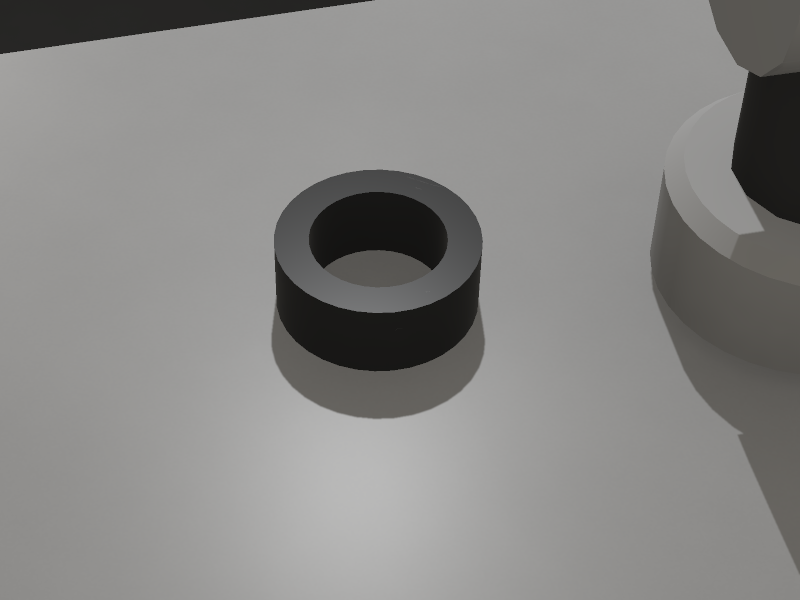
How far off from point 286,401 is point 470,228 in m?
0.059

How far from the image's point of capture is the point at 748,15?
353mm

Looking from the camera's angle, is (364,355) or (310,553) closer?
(310,553)

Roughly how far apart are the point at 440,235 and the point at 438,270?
1.8 centimetres

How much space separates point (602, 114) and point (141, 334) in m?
0.141

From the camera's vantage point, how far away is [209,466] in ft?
1.244

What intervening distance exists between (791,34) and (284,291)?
130 millimetres

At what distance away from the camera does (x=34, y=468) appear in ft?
1.240

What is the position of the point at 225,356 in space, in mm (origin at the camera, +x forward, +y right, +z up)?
(402, -40, -13)

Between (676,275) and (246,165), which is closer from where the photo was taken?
(676,275)

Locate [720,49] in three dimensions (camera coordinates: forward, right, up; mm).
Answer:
(488, 89, 70)

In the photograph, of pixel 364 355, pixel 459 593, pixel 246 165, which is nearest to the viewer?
pixel 459 593

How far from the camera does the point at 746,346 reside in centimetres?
39.6

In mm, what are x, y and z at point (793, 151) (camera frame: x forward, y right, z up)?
(374, 84, 32)

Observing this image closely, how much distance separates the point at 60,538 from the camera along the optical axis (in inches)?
14.37

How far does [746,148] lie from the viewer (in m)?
0.388

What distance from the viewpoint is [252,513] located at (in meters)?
0.371

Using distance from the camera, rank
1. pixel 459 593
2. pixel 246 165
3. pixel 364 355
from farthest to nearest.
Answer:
pixel 246 165 > pixel 364 355 > pixel 459 593

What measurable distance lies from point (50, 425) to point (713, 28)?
0.732 feet

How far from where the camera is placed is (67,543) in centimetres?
36.4

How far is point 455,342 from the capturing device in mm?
405
